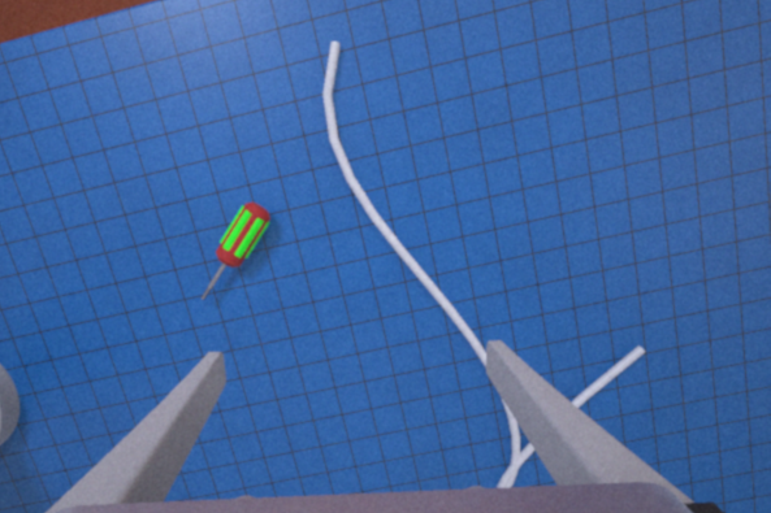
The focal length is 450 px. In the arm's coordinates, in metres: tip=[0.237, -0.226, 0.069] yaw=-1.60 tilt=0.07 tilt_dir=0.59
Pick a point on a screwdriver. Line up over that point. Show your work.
Screwdriver: pixel (241, 238)
Where the gripper would land: (361, 271)
Error right in the picture: about -0.076 m
Error up in the picture: about 0.028 m
Picture right, in the arm's axes = (cos(yaw), sin(yaw)) = (cos(-1.60), sin(-1.60)) = (-0.029, -1.000)
Picture up, in the arm's axes = (-sin(yaw), cos(yaw)) = (1.000, -0.029)
Move = error right * picture right + error up * picture up = -0.076 * (-0.029, -1.000) + 0.028 * (1.000, -0.029) = (0.030, 0.075) m
Goal = tip + move = (0.237, -0.226) + (0.030, 0.075) = (0.267, -0.151) m
Distance to move = sqrt(0.030^2 + 0.075^2) = 0.081 m
Already lined up (within 0.02 m)? 0.081 >= 0.02, so no
